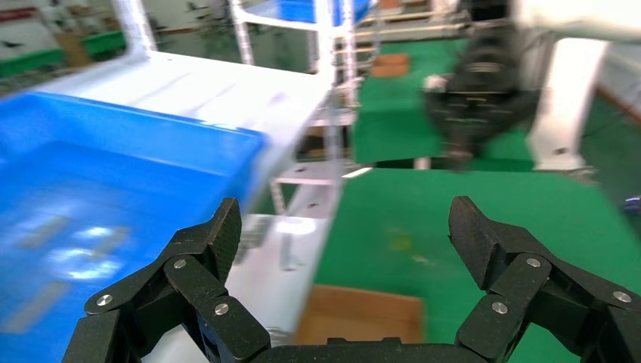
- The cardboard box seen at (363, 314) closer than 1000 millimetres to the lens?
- yes
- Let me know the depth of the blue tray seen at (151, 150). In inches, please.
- 18.0 inches
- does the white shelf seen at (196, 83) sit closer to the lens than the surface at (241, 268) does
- yes
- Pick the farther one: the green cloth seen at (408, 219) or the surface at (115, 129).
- the green cloth seen at (408, 219)
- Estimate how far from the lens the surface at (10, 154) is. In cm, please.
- 46.6 centimetres
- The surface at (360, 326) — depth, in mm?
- 519 millimetres
